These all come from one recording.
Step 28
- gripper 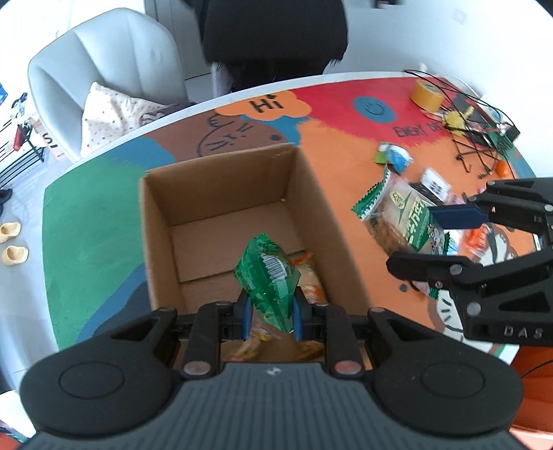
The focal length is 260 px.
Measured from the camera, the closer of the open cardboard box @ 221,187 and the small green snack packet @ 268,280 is the small green snack packet.
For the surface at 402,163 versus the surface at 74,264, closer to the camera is the surface at 74,264.
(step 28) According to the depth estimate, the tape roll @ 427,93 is 462 millimeters from the camera.
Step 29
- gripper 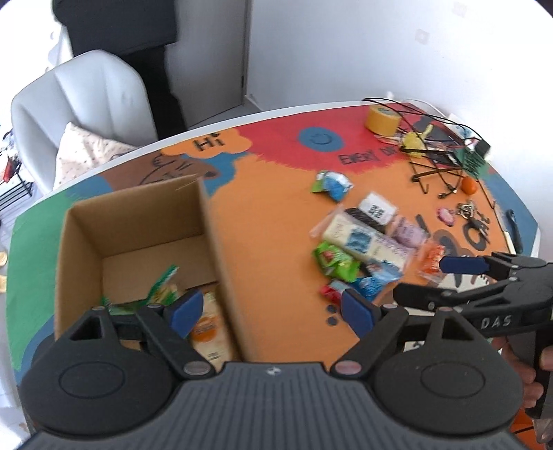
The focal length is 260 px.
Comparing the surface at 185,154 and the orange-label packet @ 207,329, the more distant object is the surface at 185,154.
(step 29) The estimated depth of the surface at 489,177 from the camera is 536 millimeters.
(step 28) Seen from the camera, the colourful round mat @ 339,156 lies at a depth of 387 millimeters.
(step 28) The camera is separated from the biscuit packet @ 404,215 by 147 millimeters.
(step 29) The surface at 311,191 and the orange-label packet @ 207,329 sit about 268 millimeters from each other.
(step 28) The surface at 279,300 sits 133 millimeters from the camera.
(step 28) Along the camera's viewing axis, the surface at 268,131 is 400 millimeters out.
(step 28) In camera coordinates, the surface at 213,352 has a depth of 67 millimeters.
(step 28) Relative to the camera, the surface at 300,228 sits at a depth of 297 millimeters.
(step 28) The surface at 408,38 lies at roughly 725 millimeters from the camera.
